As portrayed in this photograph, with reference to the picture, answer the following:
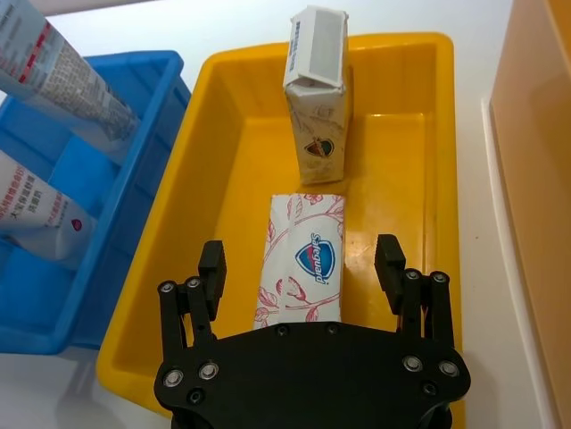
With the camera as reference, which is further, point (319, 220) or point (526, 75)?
point (526, 75)

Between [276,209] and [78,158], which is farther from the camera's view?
[78,158]

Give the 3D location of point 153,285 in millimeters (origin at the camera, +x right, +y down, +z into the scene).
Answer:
(-82, 44, 214)

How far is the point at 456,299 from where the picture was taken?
0.553 ft

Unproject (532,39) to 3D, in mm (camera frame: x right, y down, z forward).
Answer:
(124, -88, 175)

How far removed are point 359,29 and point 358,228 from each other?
0.224m

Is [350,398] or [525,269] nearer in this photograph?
[350,398]

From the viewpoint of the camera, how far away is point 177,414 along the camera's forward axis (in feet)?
0.334

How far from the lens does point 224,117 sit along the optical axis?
0.291 meters

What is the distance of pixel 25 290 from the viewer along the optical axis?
1.010ft

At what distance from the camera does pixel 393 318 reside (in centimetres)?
22.7

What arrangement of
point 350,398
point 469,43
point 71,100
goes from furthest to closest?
point 469,43 → point 71,100 → point 350,398

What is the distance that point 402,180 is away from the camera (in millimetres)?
267

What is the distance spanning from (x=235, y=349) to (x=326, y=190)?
0.590 feet

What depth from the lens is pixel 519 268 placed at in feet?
0.736

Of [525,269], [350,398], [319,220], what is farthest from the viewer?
[525,269]

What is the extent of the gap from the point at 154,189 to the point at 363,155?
6.63 inches

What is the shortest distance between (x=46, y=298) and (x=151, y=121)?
18.0 cm

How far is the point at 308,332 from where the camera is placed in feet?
0.393

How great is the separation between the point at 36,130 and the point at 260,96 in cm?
23.5

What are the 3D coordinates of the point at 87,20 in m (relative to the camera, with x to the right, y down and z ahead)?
(-0.287, -0.279, 0.501)

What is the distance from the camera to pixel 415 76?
252 millimetres
